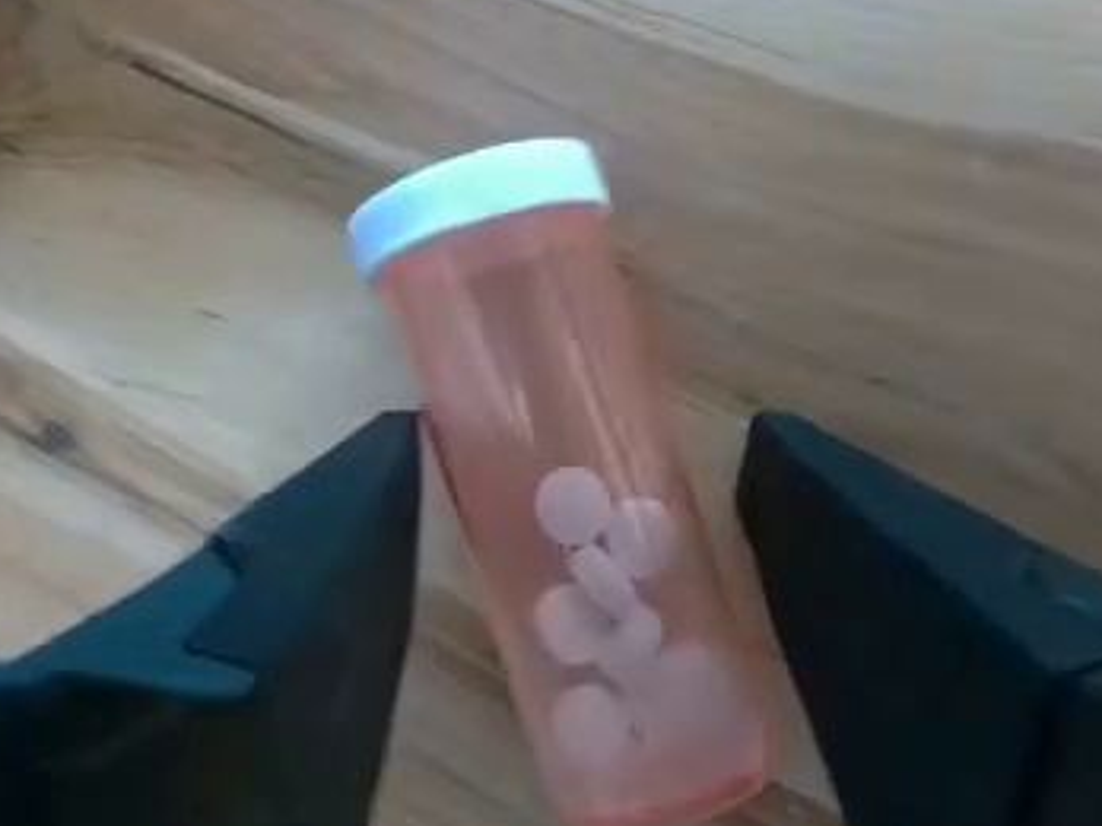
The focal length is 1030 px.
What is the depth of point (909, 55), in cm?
11.1
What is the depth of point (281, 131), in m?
0.132
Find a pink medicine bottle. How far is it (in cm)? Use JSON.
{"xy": [484, 249], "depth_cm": 9.7}
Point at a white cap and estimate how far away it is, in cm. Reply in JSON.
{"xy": [525, 176], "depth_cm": 9.8}
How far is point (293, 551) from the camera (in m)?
0.072
